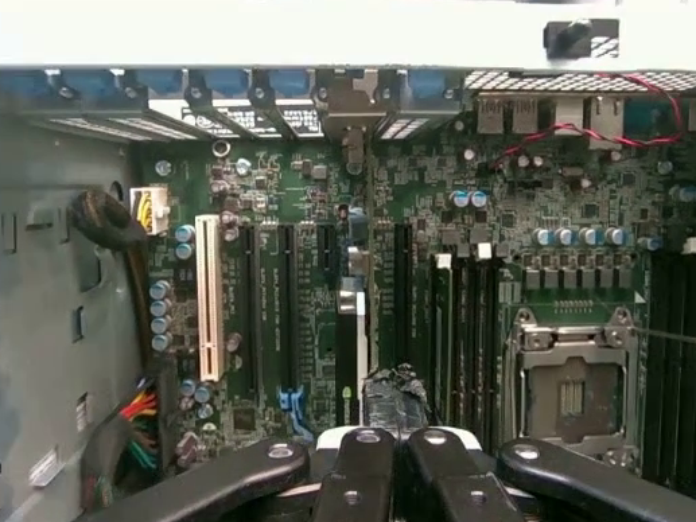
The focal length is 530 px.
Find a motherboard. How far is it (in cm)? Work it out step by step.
Pixel: (455, 261)
Edges: (152, 284), (649, 284)
Size in the image = 649 - 152 = 497 px
Physical size ≈ 27.0 cm
Depth = focal length × physical size / size in the image = 530 × 27.0 / 497 = 28.8 cm
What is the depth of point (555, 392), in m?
0.295
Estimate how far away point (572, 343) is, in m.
0.291
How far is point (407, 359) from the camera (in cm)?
28.9
